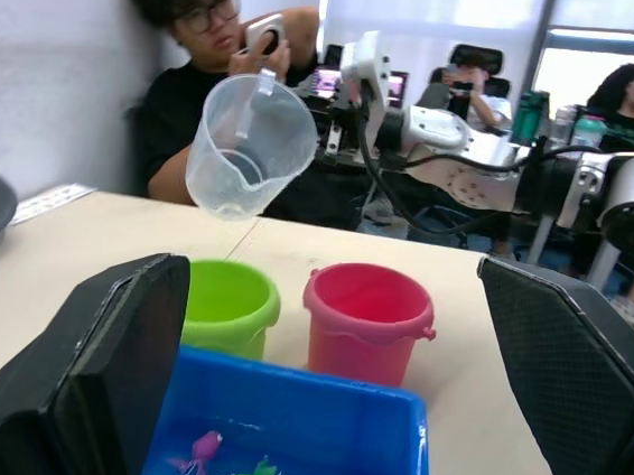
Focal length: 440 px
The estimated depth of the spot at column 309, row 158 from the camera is 38cm.
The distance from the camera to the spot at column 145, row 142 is 88cm.
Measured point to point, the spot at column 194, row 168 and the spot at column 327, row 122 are 13cm apart.
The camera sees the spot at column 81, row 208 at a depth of 75cm.
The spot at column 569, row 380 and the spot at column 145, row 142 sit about 93cm from each other.
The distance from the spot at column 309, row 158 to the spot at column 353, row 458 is 24cm.
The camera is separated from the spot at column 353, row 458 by 30cm.
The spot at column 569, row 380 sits 7cm from the camera.
